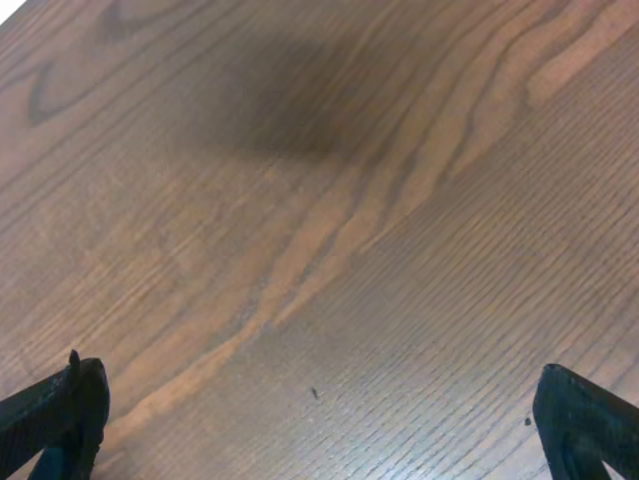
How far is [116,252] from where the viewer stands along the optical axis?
0.32 metres

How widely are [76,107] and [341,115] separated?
0.698 ft

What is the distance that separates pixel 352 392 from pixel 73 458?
0.689ft

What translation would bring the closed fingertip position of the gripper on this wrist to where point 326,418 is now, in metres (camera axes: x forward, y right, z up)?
(0.181, 0.005, -0.079)

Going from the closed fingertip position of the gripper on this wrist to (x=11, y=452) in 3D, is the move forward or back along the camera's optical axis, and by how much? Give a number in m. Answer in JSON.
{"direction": "back", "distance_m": 0.027}

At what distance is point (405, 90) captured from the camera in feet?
0.96

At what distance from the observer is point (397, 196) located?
284 millimetres

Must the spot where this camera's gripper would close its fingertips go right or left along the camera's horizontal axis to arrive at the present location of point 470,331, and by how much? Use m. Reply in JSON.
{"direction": "right", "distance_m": 0.093}

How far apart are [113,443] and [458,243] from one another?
0.27 metres

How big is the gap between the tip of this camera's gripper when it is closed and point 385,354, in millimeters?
187

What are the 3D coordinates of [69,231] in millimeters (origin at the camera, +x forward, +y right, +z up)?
(328, -190, 7)

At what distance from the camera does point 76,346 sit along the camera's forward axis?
1.033 ft

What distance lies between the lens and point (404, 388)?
0.883 ft

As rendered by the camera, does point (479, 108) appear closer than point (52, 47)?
Yes

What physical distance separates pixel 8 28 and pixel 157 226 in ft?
0.75

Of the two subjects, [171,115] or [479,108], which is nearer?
[479,108]

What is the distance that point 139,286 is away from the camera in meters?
0.31

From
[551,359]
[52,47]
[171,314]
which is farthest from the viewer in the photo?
[52,47]

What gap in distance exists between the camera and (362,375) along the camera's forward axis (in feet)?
0.90

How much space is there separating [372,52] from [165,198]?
180 millimetres

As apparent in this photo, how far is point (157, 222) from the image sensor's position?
31.5 cm

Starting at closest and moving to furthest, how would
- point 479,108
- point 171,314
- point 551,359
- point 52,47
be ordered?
1. point 551,359
2. point 479,108
3. point 171,314
4. point 52,47

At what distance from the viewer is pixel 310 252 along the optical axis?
0.29m

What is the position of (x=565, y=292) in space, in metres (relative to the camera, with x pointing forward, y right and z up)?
(0.258, 0.148, -0.032)

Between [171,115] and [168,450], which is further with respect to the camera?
[171,115]

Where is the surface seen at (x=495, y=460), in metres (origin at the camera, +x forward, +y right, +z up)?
(0.254, 0.105, -0.131)

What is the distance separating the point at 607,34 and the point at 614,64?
0.02 metres
